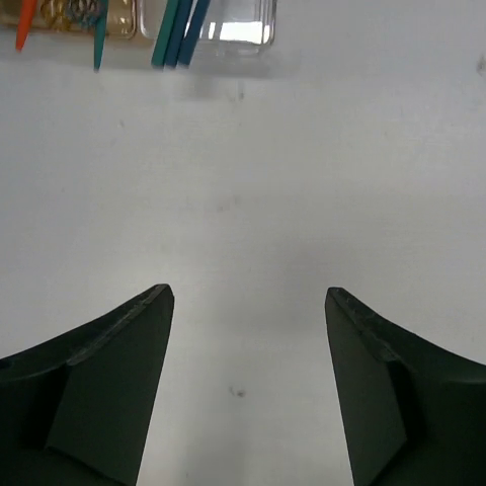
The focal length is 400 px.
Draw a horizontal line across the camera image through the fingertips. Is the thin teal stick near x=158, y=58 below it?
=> No.
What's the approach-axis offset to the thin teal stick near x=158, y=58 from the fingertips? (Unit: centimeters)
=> 14.6 centimeters.
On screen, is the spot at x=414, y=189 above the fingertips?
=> Yes.
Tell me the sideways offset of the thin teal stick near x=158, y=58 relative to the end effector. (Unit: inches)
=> Left: 2.2 inches.
